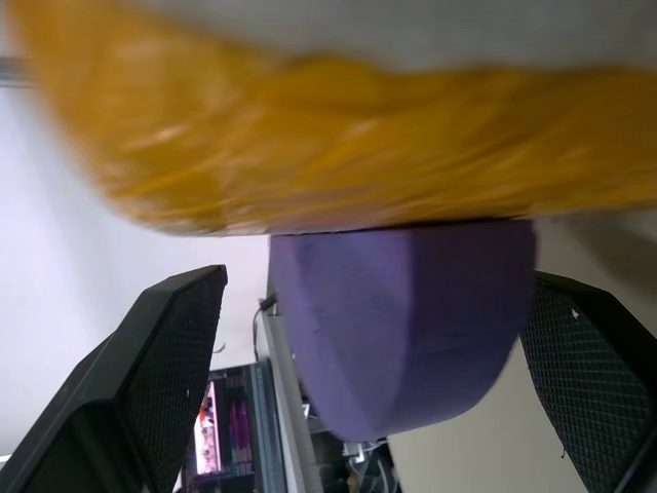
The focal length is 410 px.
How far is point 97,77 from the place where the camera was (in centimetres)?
4.3

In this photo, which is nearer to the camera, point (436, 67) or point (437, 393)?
point (436, 67)

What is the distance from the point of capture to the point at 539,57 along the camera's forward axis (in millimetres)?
43

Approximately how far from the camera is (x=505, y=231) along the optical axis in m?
0.064

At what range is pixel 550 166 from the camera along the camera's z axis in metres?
0.058

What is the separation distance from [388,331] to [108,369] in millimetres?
44

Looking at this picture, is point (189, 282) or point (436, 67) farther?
point (189, 282)

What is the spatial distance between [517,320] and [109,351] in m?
0.068

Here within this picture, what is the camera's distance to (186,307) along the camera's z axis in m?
0.077

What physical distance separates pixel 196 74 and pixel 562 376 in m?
0.080

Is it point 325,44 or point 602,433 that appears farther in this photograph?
point 602,433

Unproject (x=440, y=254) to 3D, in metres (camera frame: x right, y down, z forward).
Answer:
(0.017, 0.001, 0.060)

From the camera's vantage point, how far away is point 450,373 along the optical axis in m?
0.070

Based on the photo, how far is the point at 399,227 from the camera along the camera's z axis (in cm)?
6.2

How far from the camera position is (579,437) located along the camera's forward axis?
0.237ft

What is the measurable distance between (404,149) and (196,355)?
0.058 metres

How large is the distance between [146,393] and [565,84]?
0.071 meters

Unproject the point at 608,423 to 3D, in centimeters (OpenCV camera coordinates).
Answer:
(4.6, 2.8, 6.5)

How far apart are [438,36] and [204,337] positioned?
0.236ft

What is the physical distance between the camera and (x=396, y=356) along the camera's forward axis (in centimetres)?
6.6

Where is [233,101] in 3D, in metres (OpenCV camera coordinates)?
(-0.010, -0.016, 0.044)
